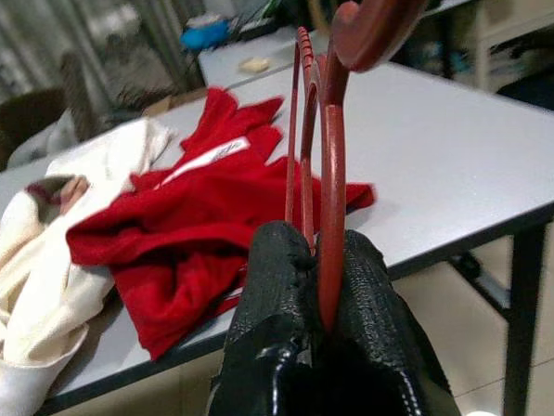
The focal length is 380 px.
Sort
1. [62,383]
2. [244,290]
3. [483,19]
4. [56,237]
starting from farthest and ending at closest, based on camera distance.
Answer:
[483,19] → [56,237] → [62,383] → [244,290]

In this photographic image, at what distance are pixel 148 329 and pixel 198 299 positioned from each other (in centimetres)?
3.9

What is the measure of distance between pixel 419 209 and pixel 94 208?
1.092 feet

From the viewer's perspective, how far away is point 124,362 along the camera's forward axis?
0.854 ft

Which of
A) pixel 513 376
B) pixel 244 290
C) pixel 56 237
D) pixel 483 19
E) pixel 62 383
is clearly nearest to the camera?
pixel 244 290

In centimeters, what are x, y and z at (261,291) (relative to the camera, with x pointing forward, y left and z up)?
(6.5, 0.3, -1.4)

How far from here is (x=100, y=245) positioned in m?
0.279

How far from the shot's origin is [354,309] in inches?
2.41

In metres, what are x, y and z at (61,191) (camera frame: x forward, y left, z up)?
(0.485, 0.276, 0.021)

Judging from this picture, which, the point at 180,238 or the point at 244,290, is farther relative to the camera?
the point at 180,238

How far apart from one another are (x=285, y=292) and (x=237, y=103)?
0.572m

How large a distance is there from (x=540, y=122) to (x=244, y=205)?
303 millimetres

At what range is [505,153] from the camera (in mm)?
337

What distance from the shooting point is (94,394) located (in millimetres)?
258

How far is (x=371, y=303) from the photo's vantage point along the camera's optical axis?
62 mm

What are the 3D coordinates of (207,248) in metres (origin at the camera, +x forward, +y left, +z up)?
(0.281, 0.052, -0.030)

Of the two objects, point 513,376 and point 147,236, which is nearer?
point 147,236

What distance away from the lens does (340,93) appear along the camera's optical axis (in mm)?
71

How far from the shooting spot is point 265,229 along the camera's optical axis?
85mm

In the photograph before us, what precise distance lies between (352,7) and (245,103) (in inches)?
26.02

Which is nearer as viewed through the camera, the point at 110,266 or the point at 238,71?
the point at 110,266

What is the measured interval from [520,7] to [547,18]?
0.091 m

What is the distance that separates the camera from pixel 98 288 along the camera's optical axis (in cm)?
29.7
